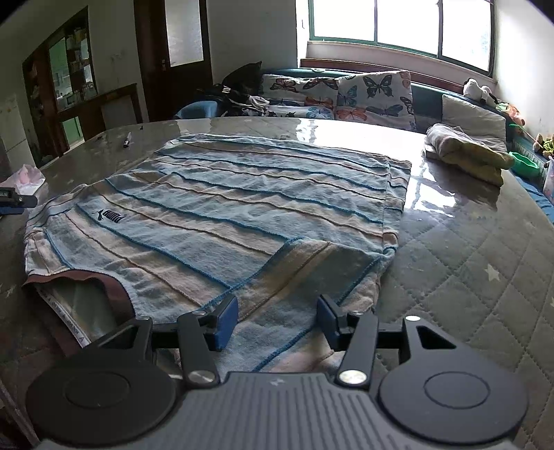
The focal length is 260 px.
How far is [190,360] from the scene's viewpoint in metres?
0.063

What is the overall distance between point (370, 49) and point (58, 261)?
2.842 m

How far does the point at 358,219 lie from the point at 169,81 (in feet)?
9.543

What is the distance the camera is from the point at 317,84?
1632 millimetres

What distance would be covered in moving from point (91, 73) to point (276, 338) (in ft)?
12.127

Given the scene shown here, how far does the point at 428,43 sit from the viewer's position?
5.713 ft

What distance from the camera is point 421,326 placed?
7.7 cm

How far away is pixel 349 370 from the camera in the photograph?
0.197ft

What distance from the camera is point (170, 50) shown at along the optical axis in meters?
2.091

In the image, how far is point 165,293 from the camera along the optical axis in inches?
7.18

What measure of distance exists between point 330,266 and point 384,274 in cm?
5.6

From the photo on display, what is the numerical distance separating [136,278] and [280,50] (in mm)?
2221

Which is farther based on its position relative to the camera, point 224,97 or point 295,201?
point 224,97

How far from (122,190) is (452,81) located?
2.958 m

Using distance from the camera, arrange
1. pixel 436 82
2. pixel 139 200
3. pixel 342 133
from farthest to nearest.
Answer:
pixel 436 82
pixel 342 133
pixel 139 200

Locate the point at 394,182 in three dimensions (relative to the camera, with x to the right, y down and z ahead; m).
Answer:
(0.155, -0.077, 0.309)

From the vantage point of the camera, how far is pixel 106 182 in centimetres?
33.0

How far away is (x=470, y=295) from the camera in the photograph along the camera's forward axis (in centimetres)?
17.5

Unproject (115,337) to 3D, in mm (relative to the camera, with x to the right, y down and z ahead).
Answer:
(-55, 33, 70)

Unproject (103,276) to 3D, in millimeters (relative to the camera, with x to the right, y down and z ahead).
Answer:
(-150, 31, 184)

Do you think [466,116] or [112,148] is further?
[466,116]

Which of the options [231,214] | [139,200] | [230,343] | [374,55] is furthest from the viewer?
[374,55]

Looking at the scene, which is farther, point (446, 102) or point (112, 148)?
point (446, 102)
